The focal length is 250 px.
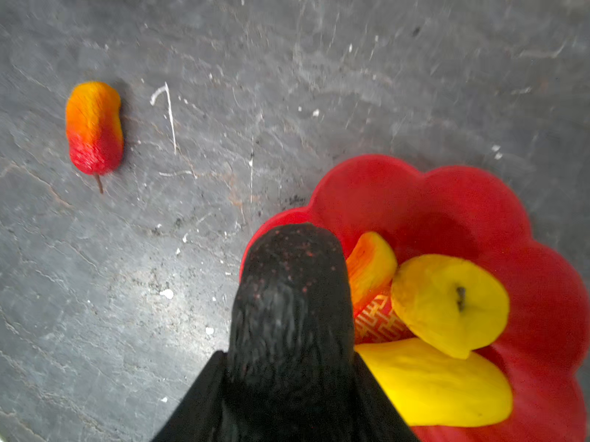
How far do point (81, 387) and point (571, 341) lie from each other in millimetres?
406

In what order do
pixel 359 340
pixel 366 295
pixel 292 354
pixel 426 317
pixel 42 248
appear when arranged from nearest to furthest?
1. pixel 292 354
2. pixel 426 317
3. pixel 366 295
4. pixel 359 340
5. pixel 42 248

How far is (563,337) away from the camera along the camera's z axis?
0.179 m

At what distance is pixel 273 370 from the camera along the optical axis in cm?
6.7

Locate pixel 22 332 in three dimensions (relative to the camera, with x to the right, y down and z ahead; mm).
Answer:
(-269, 103, 240)

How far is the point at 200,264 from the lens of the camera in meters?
0.236

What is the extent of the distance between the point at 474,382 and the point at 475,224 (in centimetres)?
10.5

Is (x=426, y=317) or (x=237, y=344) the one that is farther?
(x=426, y=317)

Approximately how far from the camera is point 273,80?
0.245 meters

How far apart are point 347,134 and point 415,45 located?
10.7 centimetres

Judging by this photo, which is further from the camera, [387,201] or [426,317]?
[387,201]

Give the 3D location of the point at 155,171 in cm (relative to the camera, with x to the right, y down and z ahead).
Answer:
(-13.9, -4.6, 24.4)

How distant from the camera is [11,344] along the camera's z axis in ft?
0.786

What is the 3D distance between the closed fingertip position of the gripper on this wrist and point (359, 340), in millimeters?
151

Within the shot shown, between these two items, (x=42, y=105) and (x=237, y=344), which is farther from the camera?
(x=42, y=105)

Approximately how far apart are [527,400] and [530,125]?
219 mm

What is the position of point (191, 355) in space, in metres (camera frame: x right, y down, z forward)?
(-0.097, 0.118, 0.232)

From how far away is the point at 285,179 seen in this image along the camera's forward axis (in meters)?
0.239

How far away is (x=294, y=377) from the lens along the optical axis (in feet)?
0.218

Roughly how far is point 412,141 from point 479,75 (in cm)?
8.9

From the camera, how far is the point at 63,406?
234 mm

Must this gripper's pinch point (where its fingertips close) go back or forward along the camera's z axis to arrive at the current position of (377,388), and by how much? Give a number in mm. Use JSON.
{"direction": "back", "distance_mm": 22}

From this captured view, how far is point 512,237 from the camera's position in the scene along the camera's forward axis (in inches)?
7.31

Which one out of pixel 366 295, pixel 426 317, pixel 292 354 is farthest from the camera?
pixel 366 295

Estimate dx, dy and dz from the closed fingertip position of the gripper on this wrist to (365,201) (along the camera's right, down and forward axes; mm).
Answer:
(59, -64, 104)

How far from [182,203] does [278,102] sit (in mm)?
132

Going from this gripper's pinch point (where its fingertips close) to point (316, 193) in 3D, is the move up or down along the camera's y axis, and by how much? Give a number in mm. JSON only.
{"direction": "up", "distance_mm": 68}
